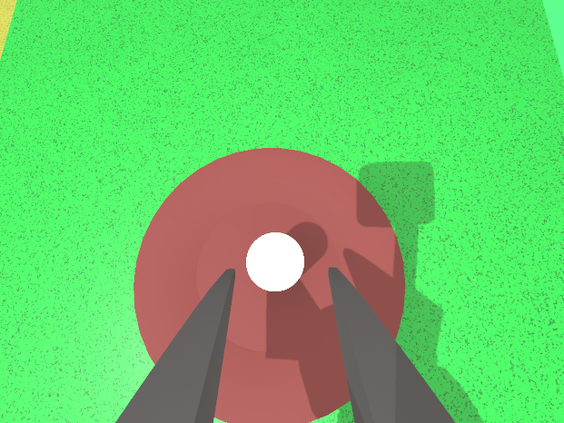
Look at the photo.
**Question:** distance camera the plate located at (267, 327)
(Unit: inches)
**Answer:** 7.9 inches or so.

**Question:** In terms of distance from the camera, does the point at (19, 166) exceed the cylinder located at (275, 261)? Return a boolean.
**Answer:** True

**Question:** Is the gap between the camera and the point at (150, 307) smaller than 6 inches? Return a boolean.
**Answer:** False

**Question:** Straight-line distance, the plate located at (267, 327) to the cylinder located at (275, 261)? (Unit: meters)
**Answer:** Around 0.083 meters, point to point.

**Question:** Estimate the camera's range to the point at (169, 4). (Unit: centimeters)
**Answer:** The depth is 28.3 centimeters.

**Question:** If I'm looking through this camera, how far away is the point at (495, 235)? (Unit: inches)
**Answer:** Roughly 8.3 inches.

